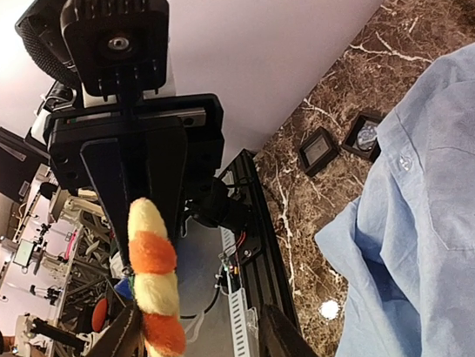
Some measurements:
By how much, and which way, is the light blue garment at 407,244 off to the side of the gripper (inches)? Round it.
7 to the right
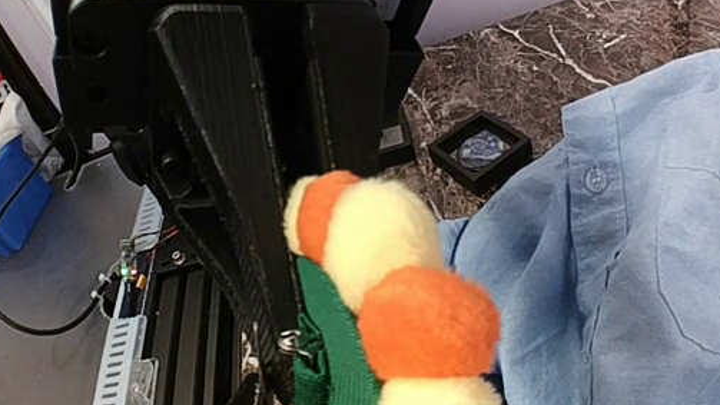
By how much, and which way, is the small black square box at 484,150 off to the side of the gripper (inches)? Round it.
5 to the right
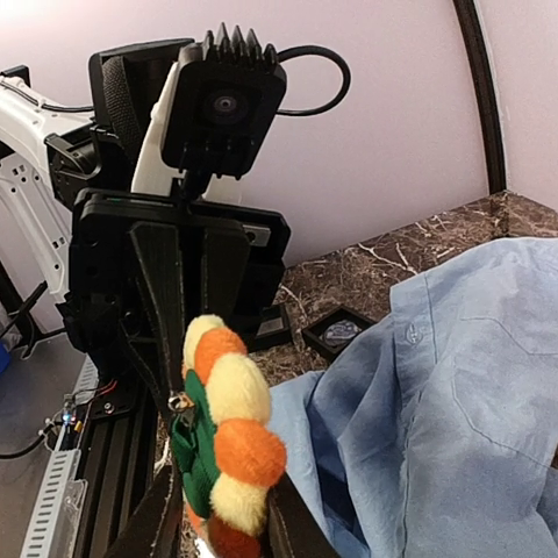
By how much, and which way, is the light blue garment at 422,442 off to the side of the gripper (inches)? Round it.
4 to the right
